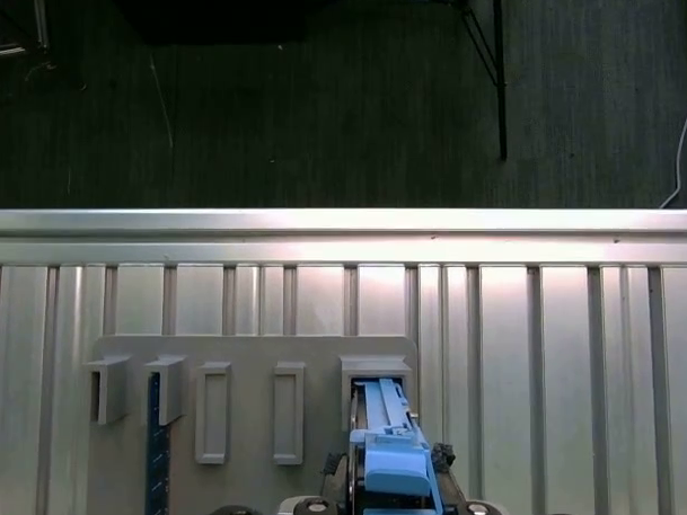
i need the depth for the spot at [634, 383]
Use cm. 28.3
For this photo, is the spot at [496, 101] or the disk at pixel [388, 441] closer to the camera? disk at pixel [388, 441]
how far is it the fixture at pixel [250, 356] to the disk at pixel [388, 441]
Use cm. 16.1
Estimate the distance from the camera to the spot at [94, 148]. Use cm. 112.7
